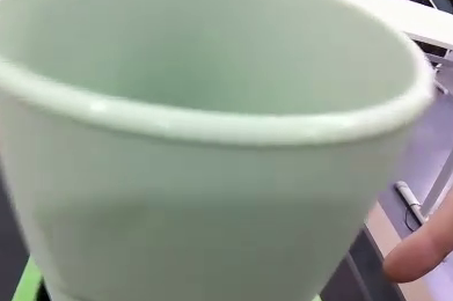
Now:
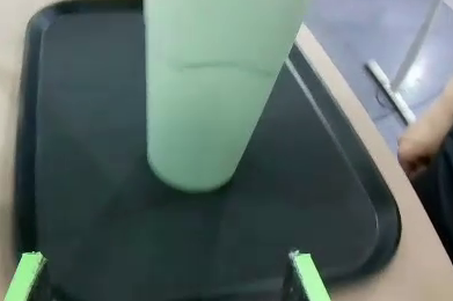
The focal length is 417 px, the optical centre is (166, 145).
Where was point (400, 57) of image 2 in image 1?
[432, 177]
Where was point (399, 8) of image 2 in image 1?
[429, 123]
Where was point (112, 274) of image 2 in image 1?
out of view
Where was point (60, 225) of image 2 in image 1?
out of view
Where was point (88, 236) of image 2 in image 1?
out of view
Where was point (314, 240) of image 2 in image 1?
out of view
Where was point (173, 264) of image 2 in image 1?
out of view
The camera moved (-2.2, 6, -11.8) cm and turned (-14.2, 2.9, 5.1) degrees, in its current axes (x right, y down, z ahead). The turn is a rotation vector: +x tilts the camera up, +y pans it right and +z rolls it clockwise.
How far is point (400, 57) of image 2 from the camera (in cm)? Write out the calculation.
In image 1: (432, 177)
Lens distortion: too large to triangulate
Depth ≈ 211.0 cm
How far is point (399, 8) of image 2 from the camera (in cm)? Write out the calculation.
In image 1: (429, 123)
Lens distortion: too large to triangulate
Depth ≈ 256.8 cm
